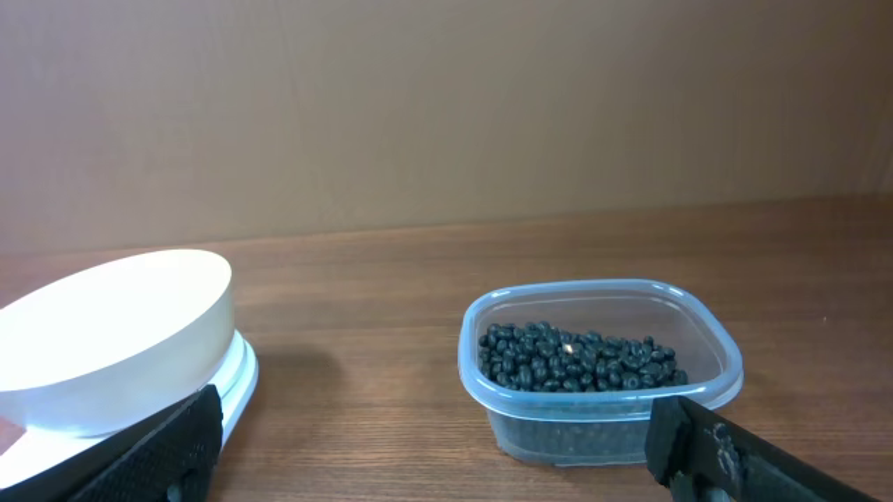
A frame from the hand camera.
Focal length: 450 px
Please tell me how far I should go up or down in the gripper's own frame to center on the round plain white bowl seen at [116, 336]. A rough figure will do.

down 15 cm

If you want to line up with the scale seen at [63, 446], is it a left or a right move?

left

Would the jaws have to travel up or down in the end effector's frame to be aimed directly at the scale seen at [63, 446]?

down

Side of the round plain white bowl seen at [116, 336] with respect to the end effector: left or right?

left

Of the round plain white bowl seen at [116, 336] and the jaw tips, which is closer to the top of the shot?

the round plain white bowl seen at [116, 336]

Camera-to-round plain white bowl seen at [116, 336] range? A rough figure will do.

about 37 cm

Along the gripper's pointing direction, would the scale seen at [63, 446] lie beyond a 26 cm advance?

no

